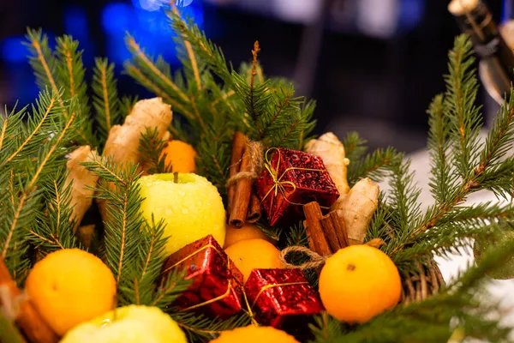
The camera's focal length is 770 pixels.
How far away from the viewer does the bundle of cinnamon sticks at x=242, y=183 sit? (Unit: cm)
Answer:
It's 67.5 centimetres away.
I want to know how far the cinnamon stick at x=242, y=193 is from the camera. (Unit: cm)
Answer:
66.8 centimetres or so.
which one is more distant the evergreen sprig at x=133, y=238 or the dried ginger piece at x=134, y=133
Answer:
Probably the dried ginger piece.
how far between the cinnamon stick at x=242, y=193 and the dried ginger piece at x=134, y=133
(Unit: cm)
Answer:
Somewhere around 11.3 centimetres.
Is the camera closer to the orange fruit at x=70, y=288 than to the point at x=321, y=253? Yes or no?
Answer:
Yes.
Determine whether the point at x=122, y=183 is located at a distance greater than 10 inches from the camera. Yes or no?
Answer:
Yes.
